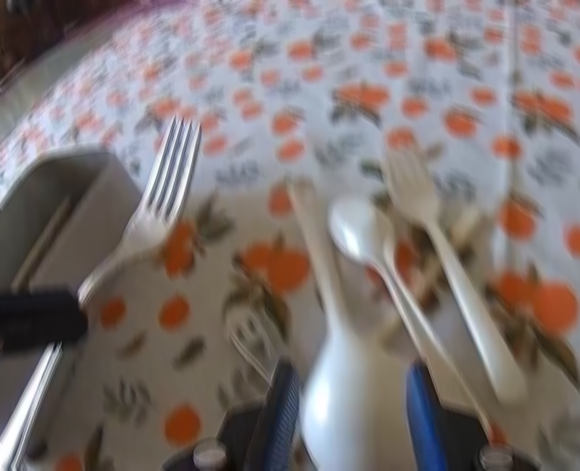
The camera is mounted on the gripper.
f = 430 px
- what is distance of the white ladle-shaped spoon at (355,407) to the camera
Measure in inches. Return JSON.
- {"answer_in": 5.7}
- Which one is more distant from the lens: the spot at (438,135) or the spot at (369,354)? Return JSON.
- {"answer": "spot at (438,135)"}
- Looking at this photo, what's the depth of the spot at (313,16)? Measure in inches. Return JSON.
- {"answer_in": 18.4}
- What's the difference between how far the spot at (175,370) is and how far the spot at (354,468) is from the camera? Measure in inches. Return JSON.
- {"answer_in": 2.8}
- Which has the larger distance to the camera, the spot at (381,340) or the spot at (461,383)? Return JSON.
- {"answer": "spot at (381,340)"}
